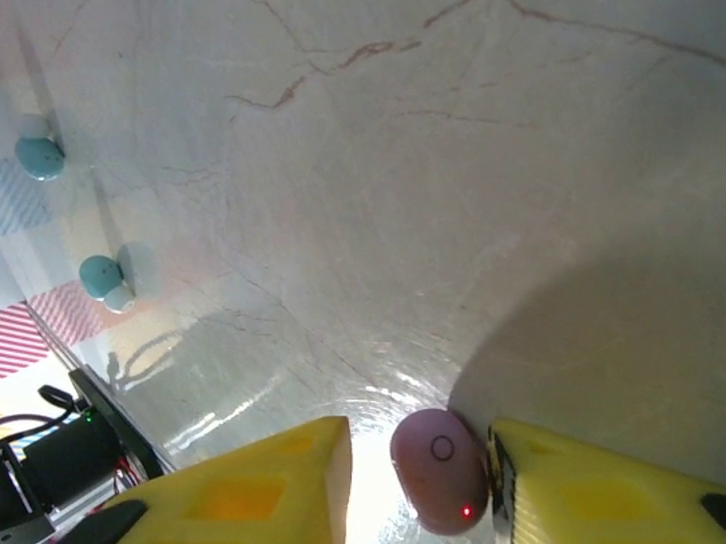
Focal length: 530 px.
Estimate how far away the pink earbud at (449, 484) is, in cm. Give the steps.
Physical size ~ 2.2 cm
Edge pixels: (420, 411), (468, 530)
Size in pixels = sqrt((468 - 420)**2 + (530 - 411)**2) = 128 px
Depth = focal length * physical size / size in pixels = 530 * 2.2 / 128 = 9.1 cm
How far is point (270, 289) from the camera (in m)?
0.133
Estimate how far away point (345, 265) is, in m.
0.104
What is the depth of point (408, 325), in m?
0.097
